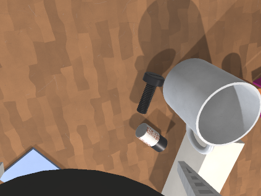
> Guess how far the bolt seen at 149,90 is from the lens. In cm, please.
34.8 centimeters, roughly.
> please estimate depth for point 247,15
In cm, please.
Maybe 36.5 centimeters.
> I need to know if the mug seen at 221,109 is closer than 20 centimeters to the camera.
nope
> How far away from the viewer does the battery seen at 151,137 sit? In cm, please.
About 38.0 centimeters from the camera.
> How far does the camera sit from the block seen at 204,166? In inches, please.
15.2 inches from the camera.
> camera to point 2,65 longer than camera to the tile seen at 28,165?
nope
